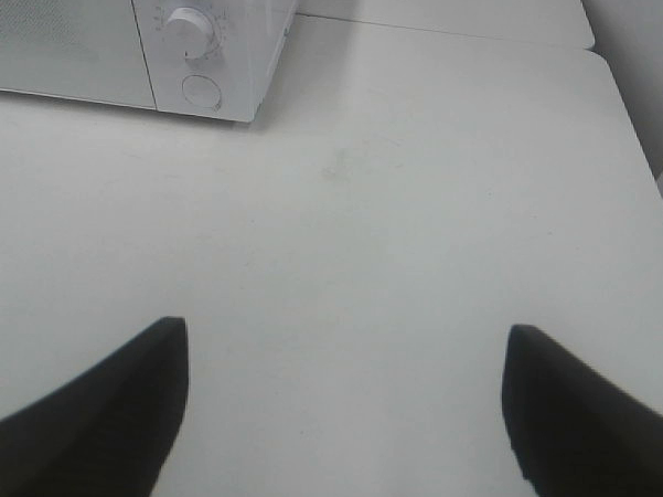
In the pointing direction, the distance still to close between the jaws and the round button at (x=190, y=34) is 36 centimeters.
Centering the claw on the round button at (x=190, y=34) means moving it 12 centimeters to the left and 5 centimeters up.
